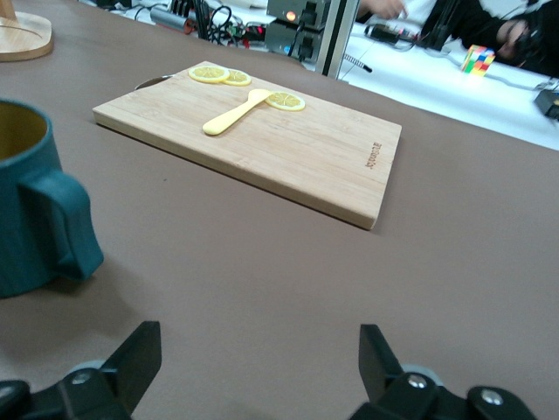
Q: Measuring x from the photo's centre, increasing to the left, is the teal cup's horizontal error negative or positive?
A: positive
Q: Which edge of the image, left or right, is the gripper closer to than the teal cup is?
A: right
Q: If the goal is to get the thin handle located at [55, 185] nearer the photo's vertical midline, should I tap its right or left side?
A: left
